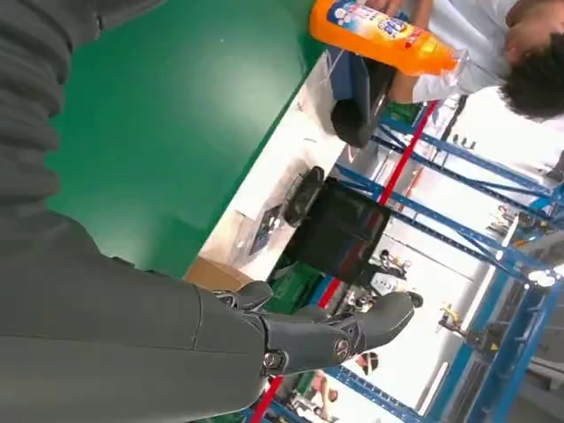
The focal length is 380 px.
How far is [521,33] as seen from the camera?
2.914ft

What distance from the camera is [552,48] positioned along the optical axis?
2.691 ft

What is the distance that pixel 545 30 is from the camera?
85.0 cm

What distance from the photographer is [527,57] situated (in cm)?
87.5

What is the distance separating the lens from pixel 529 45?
0.87 m
